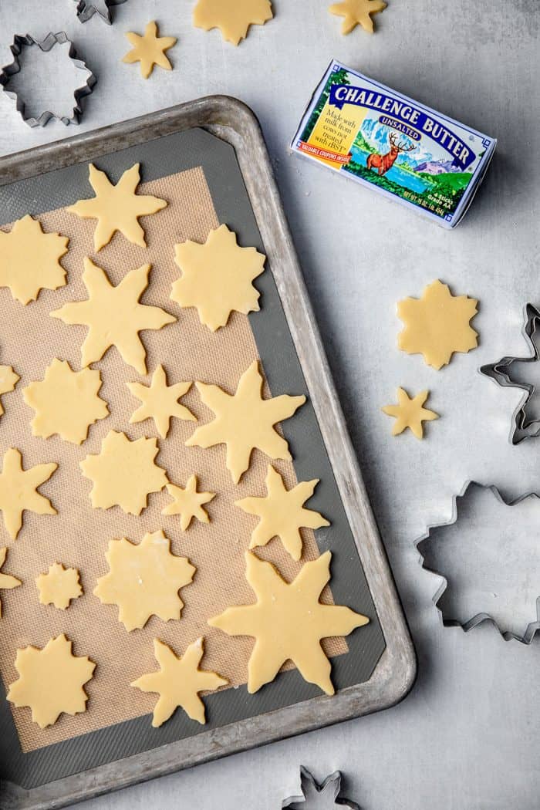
**Question:** distance from camera to point x=409, y=541?
1) 81.0cm 2) 45.6cm
**Answer:** 1

**Question:** Give me the depth of the snowflake cookie dough cutout at x=289, y=621.
1) 79.3cm 2) 134.9cm 3) 229.5cm
**Answer:** 1

**Question:** Please report the distance between the lens and the challenge butter package.
1) 75.3cm 2) 106.5cm
**Answer:** 1

**Question:** Please determine how far apart the challenge butter package at x=393, y=145 and the snowflake cookie dough cutout at x=289, y=621 are.
1) 48.9cm 2) 24.2cm 3) 34.4cm 4) 17.0cm
**Answer:** 3

**Question:** I need the actual distance from point x=82, y=547 to the six-pointed dough star at x=114, y=315, not the on-screen one.
1) 30.6cm 2) 9.5cm 3) 17.1cm 4) 55.0cm
**Answer:** 3

**Question:** What's the distance between point x=409, y=541 and point x=394, y=423?
1) 13.3cm 2) 5.9cm 3) 8.8cm
**Answer:** 3

**Question:** please estimate depth for the six-pointed dough star at x=114, y=315
1) 79.8cm 2) 154.1cm
**Answer:** 1

